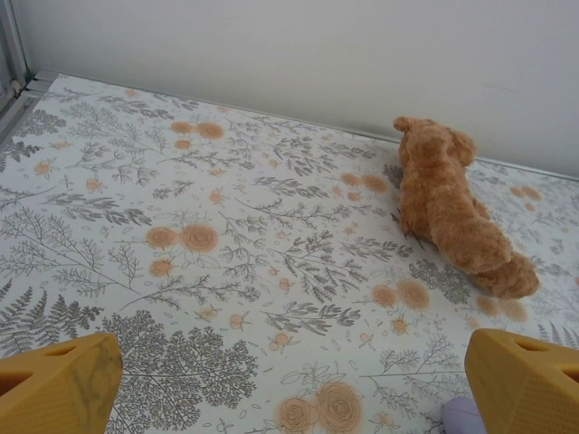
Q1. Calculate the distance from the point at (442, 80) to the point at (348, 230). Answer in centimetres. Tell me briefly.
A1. Just about 36.7 cm.

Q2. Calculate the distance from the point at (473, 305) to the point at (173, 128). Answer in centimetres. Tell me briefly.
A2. Just about 46.8 cm.

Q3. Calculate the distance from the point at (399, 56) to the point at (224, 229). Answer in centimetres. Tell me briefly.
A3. Just about 42.8 cm.

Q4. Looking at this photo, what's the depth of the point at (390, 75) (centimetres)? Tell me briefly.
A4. 62.1 cm from the camera.

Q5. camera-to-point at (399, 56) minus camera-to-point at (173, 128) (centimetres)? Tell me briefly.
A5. By about 8.7 cm.

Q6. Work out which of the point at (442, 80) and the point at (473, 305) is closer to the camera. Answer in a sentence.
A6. The point at (473, 305) is closest.

